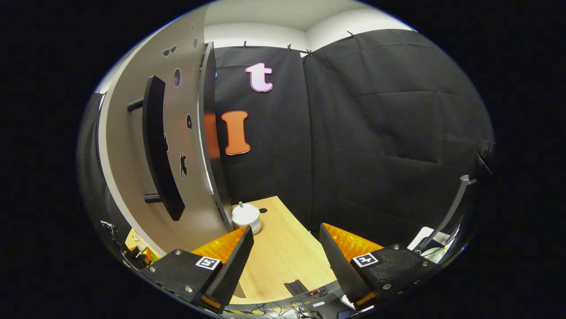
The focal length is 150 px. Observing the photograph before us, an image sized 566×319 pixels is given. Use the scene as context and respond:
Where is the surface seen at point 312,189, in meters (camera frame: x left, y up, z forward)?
(-0.250, -0.271, 1.199)

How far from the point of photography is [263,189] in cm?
104.8

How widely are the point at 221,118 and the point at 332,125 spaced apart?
30.00 inches

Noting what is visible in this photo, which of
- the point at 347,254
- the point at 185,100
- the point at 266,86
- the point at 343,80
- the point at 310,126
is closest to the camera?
the point at 347,254

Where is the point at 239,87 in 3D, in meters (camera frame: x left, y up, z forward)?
(0.313, 0.604, 0.838)

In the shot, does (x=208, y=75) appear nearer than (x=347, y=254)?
No

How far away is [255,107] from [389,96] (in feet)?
2.803

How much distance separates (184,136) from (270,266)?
56.0 centimetres

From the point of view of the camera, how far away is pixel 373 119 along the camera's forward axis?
0.615 metres

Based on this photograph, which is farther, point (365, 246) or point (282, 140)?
point (282, 140)

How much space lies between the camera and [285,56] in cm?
92.4

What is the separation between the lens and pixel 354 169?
78.3cm

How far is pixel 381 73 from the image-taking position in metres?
0.468

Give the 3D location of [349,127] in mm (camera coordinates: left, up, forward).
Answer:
(-405, 246, 780)

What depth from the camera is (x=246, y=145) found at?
946 mm

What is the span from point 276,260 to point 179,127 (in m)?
0.588

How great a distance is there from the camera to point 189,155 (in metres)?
0.263

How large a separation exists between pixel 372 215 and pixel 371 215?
14 mm

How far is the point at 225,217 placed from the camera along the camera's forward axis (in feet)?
1.497

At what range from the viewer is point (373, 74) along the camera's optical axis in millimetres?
517

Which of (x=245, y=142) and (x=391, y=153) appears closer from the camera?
(x=391, y=153)

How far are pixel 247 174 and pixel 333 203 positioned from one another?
2.205ft

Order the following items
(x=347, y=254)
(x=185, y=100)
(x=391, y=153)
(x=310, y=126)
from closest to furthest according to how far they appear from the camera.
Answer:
(x=347, y=254) < (x=185, y=100) < (x=391, y=153) < (x=310, y=126)
